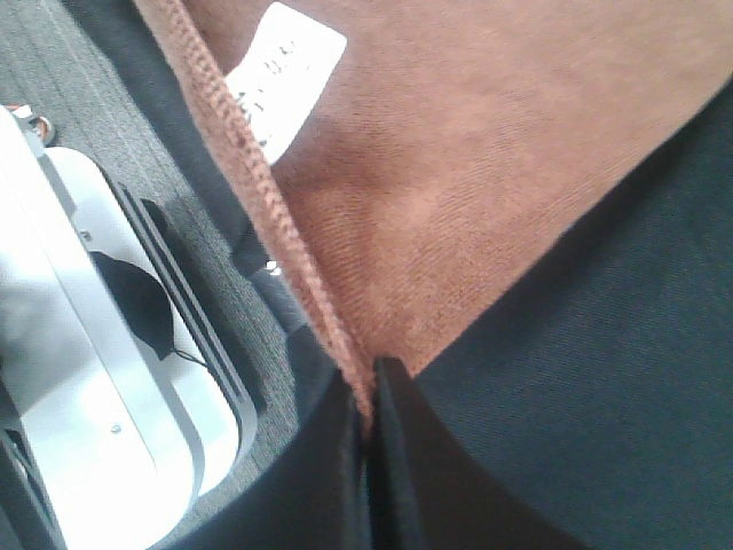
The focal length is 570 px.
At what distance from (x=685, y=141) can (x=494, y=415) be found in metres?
0.21

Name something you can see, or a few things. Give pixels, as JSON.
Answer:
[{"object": "small white tag", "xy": [281, 69]}]

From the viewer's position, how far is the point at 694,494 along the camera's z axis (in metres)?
0.34

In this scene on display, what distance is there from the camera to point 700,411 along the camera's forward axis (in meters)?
0.35

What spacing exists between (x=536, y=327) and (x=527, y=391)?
39 millimetres

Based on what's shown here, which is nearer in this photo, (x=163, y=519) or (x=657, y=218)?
(x=657, y=218)

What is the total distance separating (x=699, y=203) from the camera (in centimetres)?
36.1

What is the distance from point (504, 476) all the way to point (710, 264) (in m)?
0.18

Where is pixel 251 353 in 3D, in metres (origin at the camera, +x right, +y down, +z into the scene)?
(-0.210, 0.179, 1.045)

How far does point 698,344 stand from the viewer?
0.35 m

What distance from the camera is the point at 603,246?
359mm

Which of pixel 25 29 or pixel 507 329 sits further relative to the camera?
pixel 25 29

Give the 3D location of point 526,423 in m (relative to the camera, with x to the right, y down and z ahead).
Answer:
(0.096, 0.101, 0.346)

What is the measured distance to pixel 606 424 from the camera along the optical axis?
0.35 metres

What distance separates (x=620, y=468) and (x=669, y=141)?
0.668 feet

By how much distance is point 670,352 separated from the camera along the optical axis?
0.35 meters

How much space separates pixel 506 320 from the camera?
35.4cm

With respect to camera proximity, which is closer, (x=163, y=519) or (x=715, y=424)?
(x=715, y=424)
